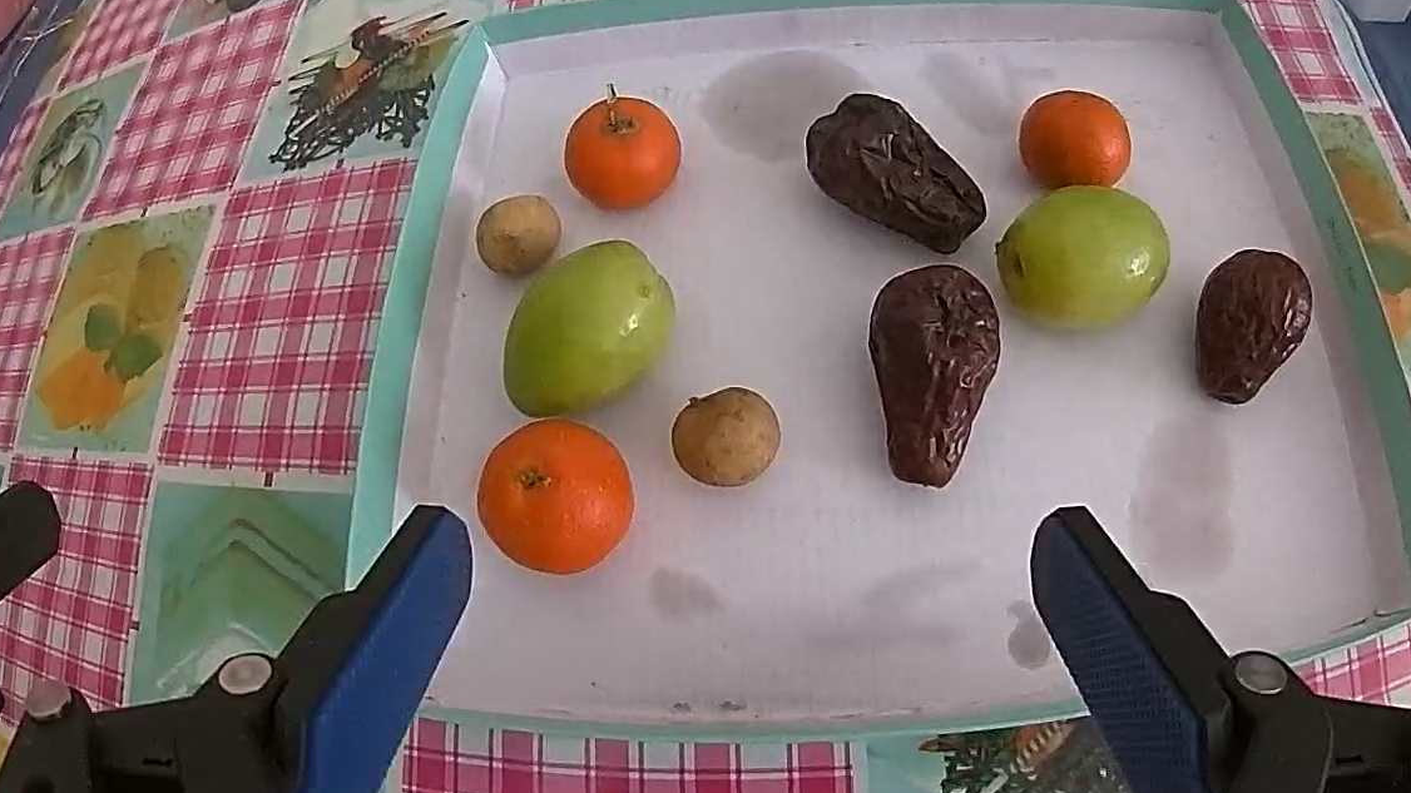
Is it a mistake to try to cover the wrinkled dark fruit at pixel (871, 154) with a cloth cut exactly to the outline of the white tray at pixel (815, 595)? no
If this image were mirrored top-to-bottom, would the wrinkled dark fruit at pixel (871, 154) then be to the left or right of the tangerine at pixel (550, 482)? right
Were the wrist camera rolled upside down about its lens axis, would the wrinkled dark fruit at pixel (871, 154) show up to the right or left of the tangerine at pixel (550, 482)? left
